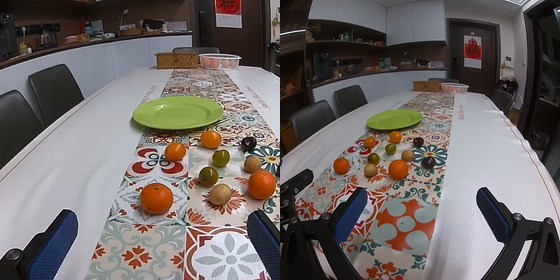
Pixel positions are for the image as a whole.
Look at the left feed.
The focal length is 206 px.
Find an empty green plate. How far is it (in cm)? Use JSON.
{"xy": [178, 113], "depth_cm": 51.2}
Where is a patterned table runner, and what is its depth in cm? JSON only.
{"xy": [228, 263], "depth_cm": 18.0}
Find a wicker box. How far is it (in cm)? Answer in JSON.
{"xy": [177, 59], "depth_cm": 114.5}
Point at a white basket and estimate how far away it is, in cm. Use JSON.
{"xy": [220, 61], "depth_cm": 106.3}
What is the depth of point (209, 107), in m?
0.51
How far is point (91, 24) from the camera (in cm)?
210.2
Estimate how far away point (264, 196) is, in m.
0.24
